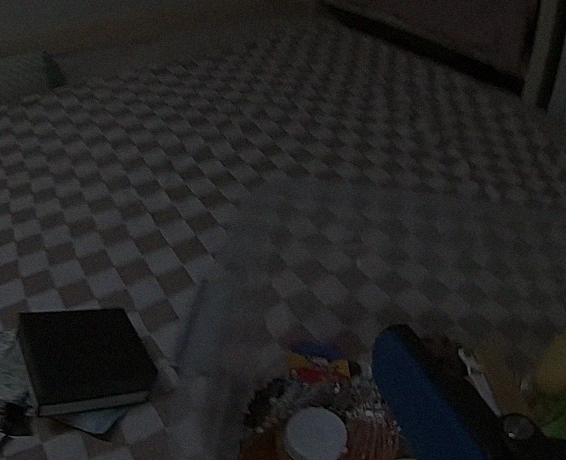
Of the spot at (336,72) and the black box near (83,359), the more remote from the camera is the spot at (336,72).
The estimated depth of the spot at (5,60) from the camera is 87 cm.
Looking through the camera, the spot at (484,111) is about 98 cm away.
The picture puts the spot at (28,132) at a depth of 79 cm.
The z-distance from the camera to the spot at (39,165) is 70 cm.
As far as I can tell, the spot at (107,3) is 103 cm from the camera.
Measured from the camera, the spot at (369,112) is 94 cm away.
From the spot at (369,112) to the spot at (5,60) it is 83 cm.
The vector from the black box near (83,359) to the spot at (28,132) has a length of 60 cm.
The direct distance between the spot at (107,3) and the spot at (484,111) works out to 98 cm.
